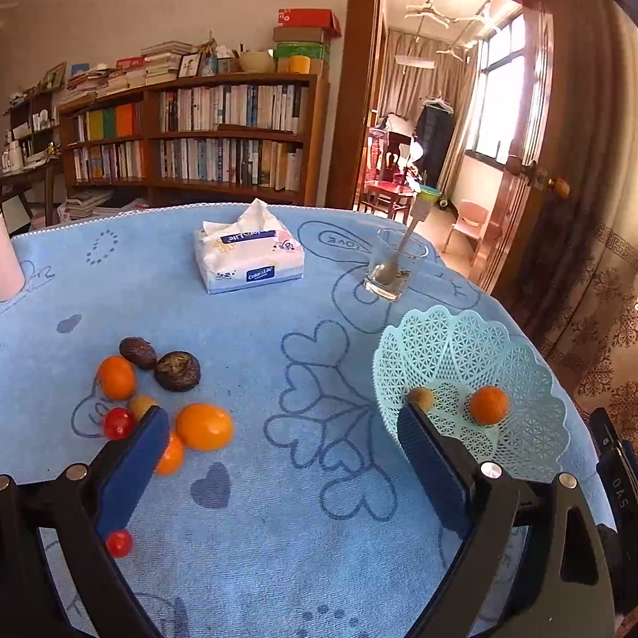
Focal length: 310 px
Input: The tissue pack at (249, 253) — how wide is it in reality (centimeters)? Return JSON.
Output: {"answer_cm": 12.6}
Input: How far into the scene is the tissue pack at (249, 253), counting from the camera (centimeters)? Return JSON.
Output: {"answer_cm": 35.7}
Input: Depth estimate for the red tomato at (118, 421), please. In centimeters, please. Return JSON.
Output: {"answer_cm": 20.6}
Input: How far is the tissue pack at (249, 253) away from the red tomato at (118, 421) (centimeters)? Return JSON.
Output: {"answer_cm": 23.6}
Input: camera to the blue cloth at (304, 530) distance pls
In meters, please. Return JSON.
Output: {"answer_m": 0.181}
